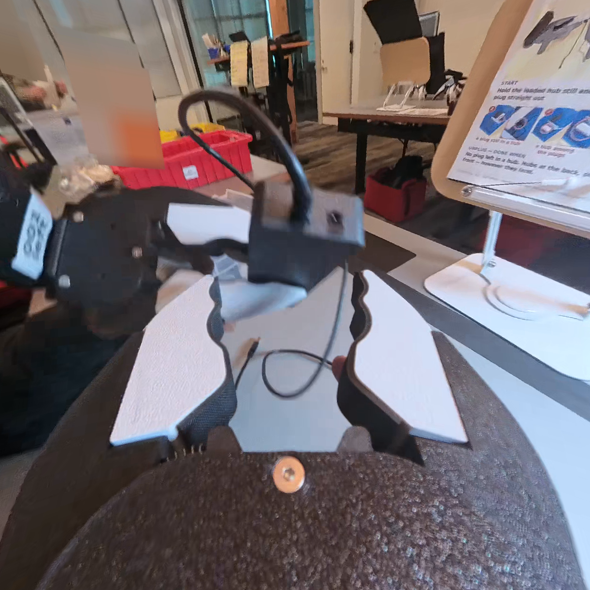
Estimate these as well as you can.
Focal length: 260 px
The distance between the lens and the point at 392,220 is 206.7 centimetres.
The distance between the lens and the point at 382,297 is 10.8 centimetres.
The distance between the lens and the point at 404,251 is 53.3 centimetres.
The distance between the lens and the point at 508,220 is 143.3 centimetres.
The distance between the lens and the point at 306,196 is 9.0 centimetres.
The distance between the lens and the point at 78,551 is 4.0 centimetres.
